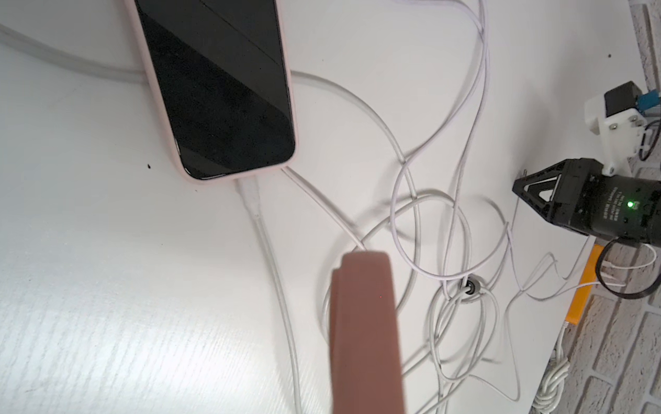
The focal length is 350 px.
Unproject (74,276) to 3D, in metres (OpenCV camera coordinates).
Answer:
(-0.135, 0.036, 0.200)

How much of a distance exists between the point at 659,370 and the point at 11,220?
841 mm

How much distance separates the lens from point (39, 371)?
7.75 inches

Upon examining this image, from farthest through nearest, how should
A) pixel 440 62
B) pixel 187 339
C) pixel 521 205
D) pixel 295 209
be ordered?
pixel 521 205 → pixel 440 62 → pixel 295 209 → pixel 187 339

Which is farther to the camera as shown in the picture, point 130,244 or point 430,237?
point 430,237

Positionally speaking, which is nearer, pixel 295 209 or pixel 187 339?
pixel 187 339

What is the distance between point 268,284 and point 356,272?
0.187 meters

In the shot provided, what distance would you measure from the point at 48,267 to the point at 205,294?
0.080 metres

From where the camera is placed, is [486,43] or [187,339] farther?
[486,43]

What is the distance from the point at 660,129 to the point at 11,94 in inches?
35.80

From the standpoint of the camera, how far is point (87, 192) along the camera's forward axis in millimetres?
199

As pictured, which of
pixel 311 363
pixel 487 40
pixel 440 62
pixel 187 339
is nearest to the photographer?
pixel 187 339

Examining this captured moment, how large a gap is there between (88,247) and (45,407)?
0.086m

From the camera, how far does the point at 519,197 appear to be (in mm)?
425

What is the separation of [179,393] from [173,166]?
0.463ft

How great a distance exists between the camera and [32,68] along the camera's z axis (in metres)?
0.183

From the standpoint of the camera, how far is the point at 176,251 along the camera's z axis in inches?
8.89

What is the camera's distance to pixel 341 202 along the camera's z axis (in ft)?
0.939

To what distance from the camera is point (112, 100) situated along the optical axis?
0.200 m

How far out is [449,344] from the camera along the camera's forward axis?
1.333 feet

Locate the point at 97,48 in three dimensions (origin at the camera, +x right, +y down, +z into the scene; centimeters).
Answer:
(-11.1, -7.0, 19.4)

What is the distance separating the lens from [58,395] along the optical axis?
20.2cm

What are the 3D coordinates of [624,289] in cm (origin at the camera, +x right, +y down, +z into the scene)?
(56.8, 14.8, 60.6)
